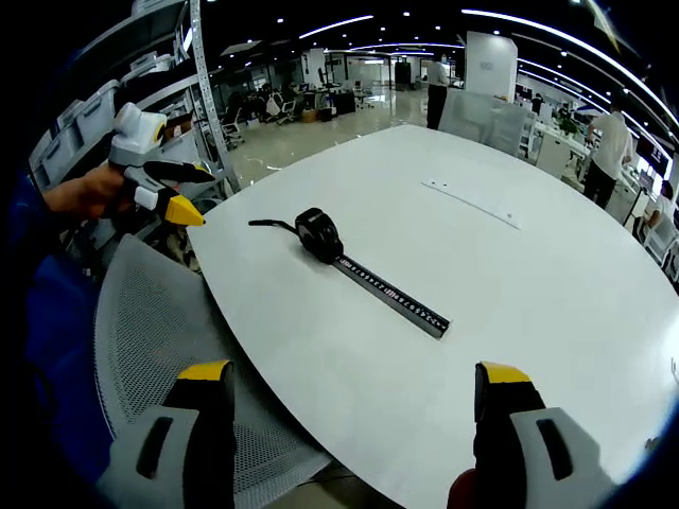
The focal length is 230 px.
Judging by eye, point (450, 433) is 0.20 m from the camera.
Judging by eye, point (354, 223) is 0.48 m from the camera.
Judging by eye, point (289, 191) is 0.61 m from the camera.
Judging by eye, point (260, 261) is 0.43 m from the camera.
Judging by eye, point (221, 237) is 0.50 m from the camera.
